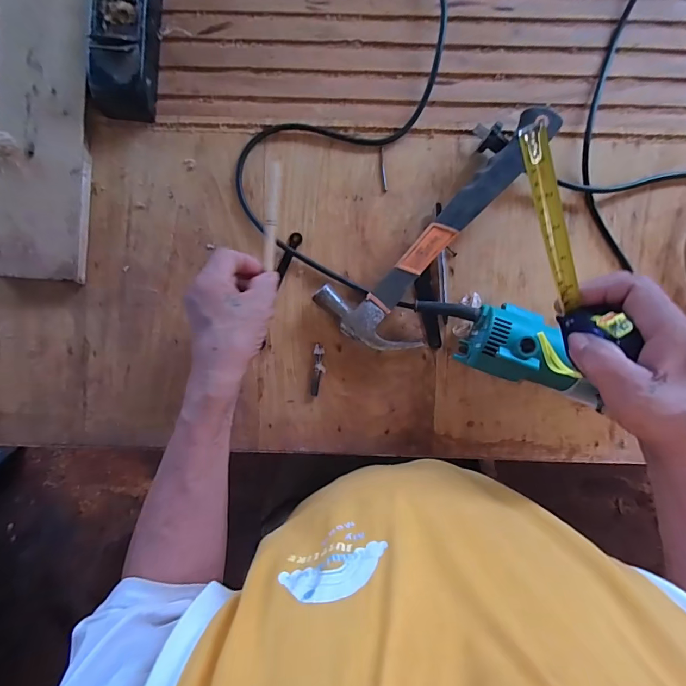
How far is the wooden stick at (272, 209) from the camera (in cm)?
42.5
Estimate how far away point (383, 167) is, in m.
0.466
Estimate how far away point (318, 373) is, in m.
0.472
